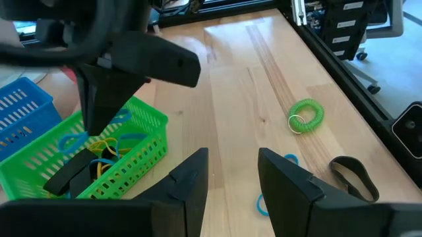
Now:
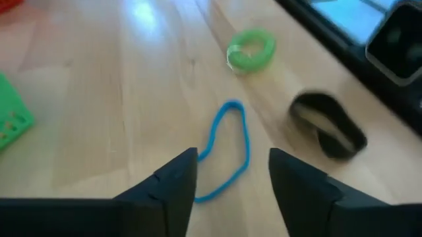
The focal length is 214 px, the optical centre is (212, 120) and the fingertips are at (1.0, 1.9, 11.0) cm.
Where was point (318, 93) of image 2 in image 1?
[351, 157]
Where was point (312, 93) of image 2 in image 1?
[346, 158]
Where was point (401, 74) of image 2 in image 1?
[414, 153]
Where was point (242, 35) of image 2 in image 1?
[300, 104]
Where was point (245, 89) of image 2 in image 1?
[300, 145]
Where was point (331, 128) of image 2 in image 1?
[357, 183]
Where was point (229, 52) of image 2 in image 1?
[290, 117]
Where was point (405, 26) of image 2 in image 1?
[417, 120]
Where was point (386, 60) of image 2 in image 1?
[405, 139]
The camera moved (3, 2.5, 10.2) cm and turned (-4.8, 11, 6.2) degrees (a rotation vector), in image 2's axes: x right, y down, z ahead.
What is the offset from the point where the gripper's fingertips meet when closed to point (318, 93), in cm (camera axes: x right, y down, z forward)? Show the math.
In image 1: (351, 157)
Lens distortion: small
Corrected for the turn = (351, 157) rotated by (4.8, -11, -6.2) degrees = (300, 125)
Parallax in y = 125 - 93 = 32 px
Pixels from centre = 125 - 120 = 5 px
Depth = (focal length * move down - pixels from centre * move ahead) / parallax = (214 * 2.5 - 5 * 10.2) / 32 = (535 - 51) / 32 = 484 / 32 = 15.1 cm
Right of the camera = (x - centre x) * depth / focal length = (318 - 212) * 15.1 / 214 = 7.5 cm
Down from the camera = (y - centre y) * depth / focal length = (93 - 120) * 15.1 / 214 = -1.9 cm
Offset = (right, down, depth) - fingertips = (7.5, -1.9, 15.1) - (1.0, 1.9, 11.0) = (6.5, -3.8, 4.1) cm
Is that point where the fingertips would close? no
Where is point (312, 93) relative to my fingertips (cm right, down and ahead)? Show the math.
In image 1: (346, 158)
Lens distortion: small
Corrected for the turn = (346, 158) rotated by (4.8, -11, -6.2) degrees = (296, 126)
Parallax in y = 126 - 93 = 33 px
Pixels from centre = 126 - 120 = 6 px
Depth = (focal length * move down - pixels from centre * move ahead) / parallax = (214 * 2.5 - 6 * 10.2) / 33 = (535 - 61.2) / 33 = 473.8 / 33 = 14.4 cm
Right of the camera = (x - centre x) * depth / focal length = (312 - 212) * 14.4 / 214 = 6.7 cm
Down from the camera = (y - centre y) * depth / focal length = (93 - 120) * 14.4 / 214 = -1.8 cm
Offset = (right, down, depth) - fingertips = (6.7, -1.8, 14.4) - (1.0, 1.9, 11.0) = (5.7, -3.7, 3.4) cm
Is that point where the fingertips would close? no
